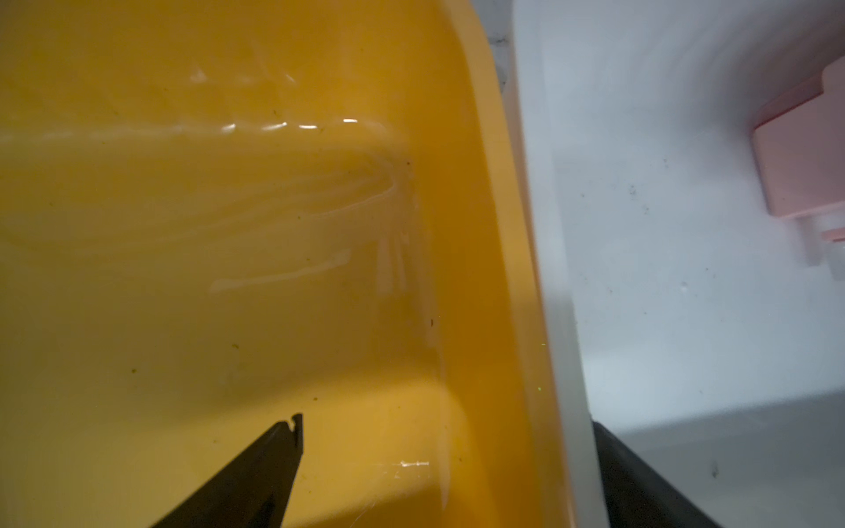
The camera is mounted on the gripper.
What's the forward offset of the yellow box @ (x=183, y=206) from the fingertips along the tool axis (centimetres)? 6.3 cm
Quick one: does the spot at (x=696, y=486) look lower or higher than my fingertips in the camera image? lower
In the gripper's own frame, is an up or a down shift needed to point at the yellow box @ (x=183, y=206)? up
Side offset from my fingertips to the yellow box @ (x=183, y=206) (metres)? left 0.108 m
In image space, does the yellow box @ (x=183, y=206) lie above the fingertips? yes
